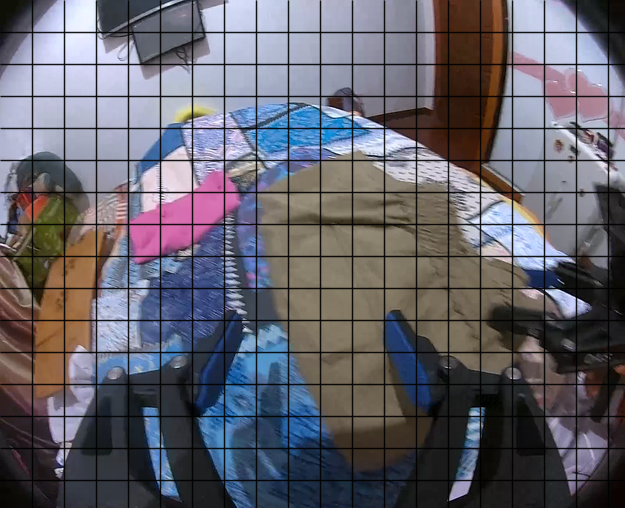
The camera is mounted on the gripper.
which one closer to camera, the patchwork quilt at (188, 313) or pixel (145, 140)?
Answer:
The patchwork quilt at (188, 313).
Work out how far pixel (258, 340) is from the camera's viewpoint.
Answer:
17.9 cm.
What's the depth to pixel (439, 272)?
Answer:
16.6 cm.
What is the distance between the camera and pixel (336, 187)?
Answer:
28.1 cm.
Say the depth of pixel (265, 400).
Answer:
14.3 cm.
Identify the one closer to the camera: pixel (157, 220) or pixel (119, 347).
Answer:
Pixel (119, 347).
